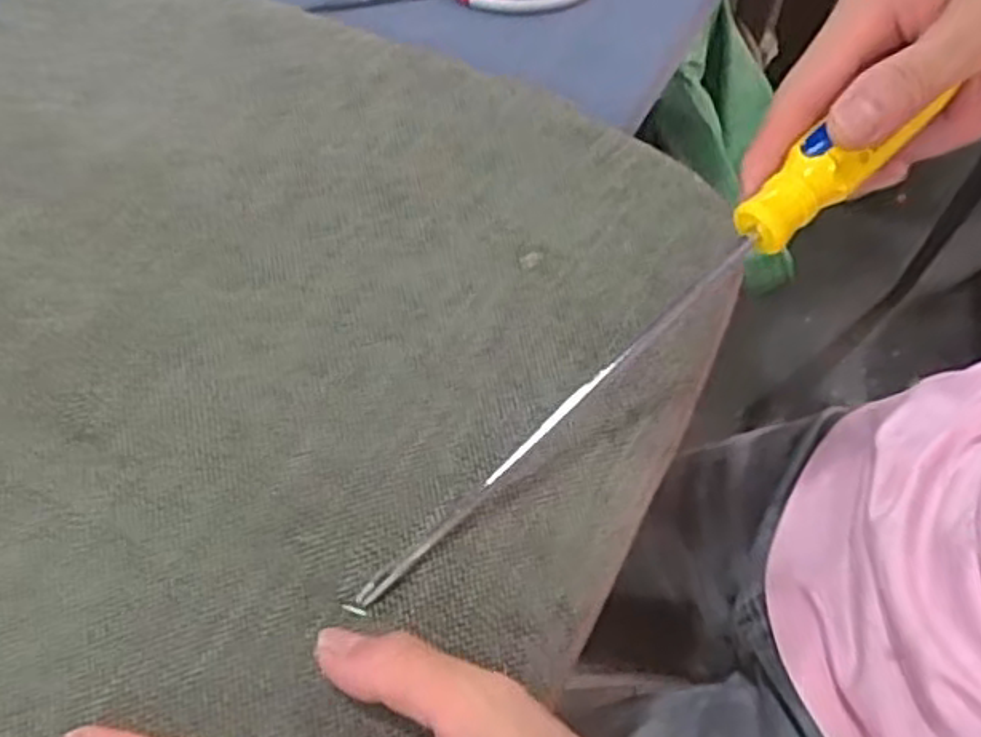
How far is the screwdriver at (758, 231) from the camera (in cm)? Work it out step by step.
Edges: (343, 610), (948, 89)
True size across the line of sight ~ 29.5 cm
Apparent size = sqrt((948 - 343)**2 + (610 - 89)**2) = 798 px
Focal length ~ 930 px
Distance = focal length * true size / apparent size = 930 * 29.5 / 798 = 34.4 cm
